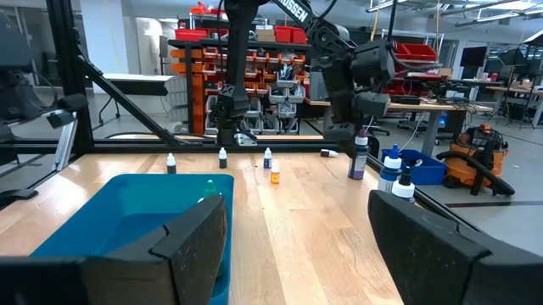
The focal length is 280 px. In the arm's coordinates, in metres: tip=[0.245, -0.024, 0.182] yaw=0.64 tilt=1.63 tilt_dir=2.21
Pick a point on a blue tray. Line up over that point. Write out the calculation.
Blue tray: at (140, 200)
Where the gripper would land: below the picture
Offset right in the picture ≈ -0.219 m
Offset up in the picture ≈ 0.297 m
Picture right, in the arm's axes = (cos(yaw), sin(yaw)) = (cos(0.64), sin(0.64)) = (0.802, 0.597)
Picture up, in the arm's axes = (-sin(yaw), cos(yaw)) = (-0.597, 0.802)
Move = offset right × picture right + offset up × picture up = -0.219 × (0.802, 0.597) + 0.297 × (-0.597, 0.802) = (-0.353, 0.107) m
New position = tip + move = (0.245, -0.024) + (-0.353, 0.107) = (-0.108, 0.083) m
Distance to move = √((-0.353)² + 0.107²) = 0.369 m
Lined up before the move (within 0.02 m)? 0.369 ≥ 0.02, so no
